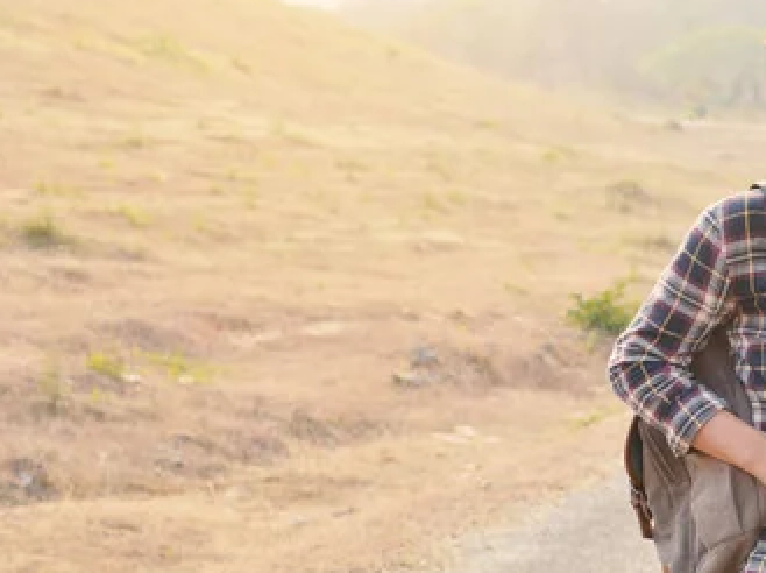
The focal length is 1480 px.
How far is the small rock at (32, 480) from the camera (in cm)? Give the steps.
Edges: (13, 484), (55, 484)
True size: about 27.4 cm
Size in the image = 55 - 13 = 42 px
Distance = focal length * true size / size in the image = 1480 * 27.4 / 42 = 965.5 cm
